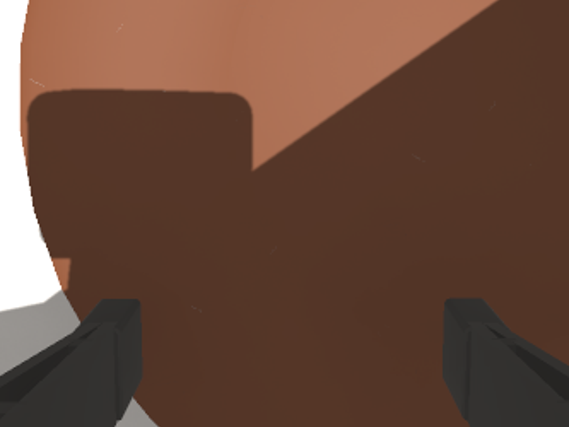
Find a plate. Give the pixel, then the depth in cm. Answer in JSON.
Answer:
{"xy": [450, 93], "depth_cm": 15.0}

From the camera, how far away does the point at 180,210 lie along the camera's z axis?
0.151 metres

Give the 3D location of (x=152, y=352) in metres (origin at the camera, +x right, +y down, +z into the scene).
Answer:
(-0.032, 0.033, 0.153)

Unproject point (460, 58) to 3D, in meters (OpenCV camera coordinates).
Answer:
(0.045, -0.040, 0.148)

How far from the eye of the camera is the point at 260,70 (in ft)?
0.493

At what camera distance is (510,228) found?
0.156 meters

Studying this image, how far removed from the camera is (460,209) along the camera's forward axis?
155 millimetres

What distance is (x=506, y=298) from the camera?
0.522ft

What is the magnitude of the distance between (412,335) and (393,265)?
0.063ft

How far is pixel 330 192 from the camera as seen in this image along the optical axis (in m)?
0.155

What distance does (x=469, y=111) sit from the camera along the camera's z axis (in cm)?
15.1

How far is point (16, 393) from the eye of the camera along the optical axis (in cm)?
9.7
